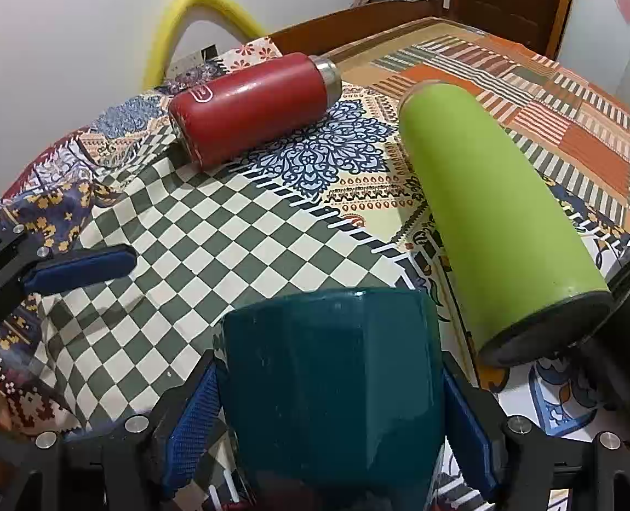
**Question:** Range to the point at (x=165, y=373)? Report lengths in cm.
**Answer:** about 14.5 cm

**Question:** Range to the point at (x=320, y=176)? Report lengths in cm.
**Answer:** about 22.2 cm

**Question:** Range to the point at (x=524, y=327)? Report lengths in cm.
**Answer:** about 9.9 cm

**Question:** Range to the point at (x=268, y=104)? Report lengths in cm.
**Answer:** about 21.1 cm

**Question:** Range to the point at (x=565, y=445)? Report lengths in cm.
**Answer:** about 5.6 cm

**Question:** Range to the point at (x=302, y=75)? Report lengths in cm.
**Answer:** about 21.4 cm

